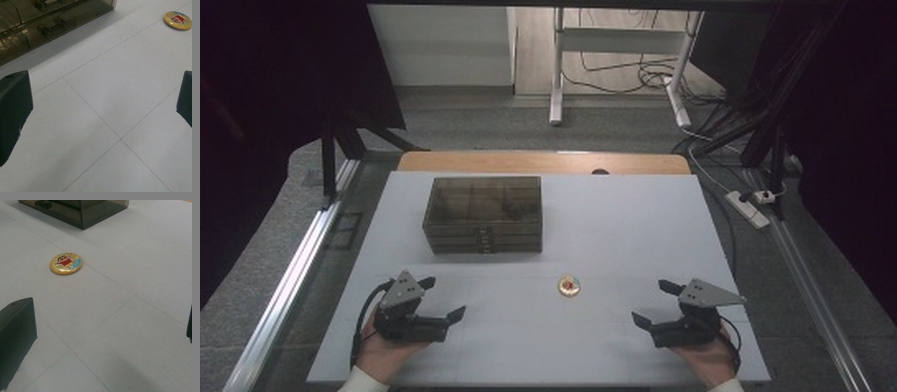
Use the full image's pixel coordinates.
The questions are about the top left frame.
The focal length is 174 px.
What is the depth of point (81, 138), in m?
0.157
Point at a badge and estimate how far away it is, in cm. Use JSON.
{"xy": [177, 21], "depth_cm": 25.6}
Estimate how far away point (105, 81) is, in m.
0.194
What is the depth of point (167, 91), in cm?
19.2
